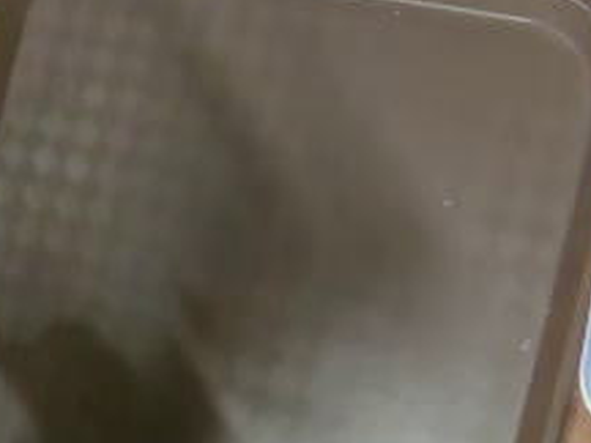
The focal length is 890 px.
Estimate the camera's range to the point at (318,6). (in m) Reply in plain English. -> Estimated at 0.401 m.
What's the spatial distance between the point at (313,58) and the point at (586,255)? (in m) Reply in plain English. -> Close to 0.146 m.
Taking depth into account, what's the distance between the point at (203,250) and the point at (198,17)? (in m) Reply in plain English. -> approx 0.109 m
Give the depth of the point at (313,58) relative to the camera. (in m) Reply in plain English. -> About 0.399 m.
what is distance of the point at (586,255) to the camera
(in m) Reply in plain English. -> Around 0.357 m.
